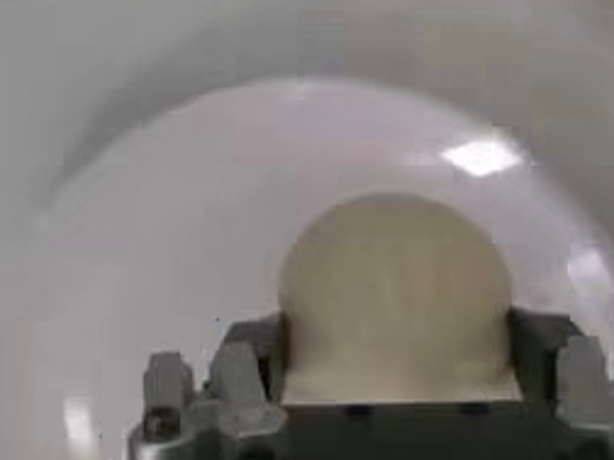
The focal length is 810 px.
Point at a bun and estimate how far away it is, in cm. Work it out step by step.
Pixel: (395, 295)
Edge pixels: (278, 303), (510, 292)
Size in pixels = √((510 − 278)² + (303 − 292)²) = 232 px
Actual size ≈ 6.6 cm
Distance = focal length × actual size / size in pixels = 810 × 6.6 / 232 = 23.0 cm
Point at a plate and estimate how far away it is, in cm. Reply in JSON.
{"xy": [132, 332], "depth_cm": 37.9}
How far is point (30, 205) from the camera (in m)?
0.384
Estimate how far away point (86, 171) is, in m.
0.358
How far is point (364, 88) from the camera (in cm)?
36.6
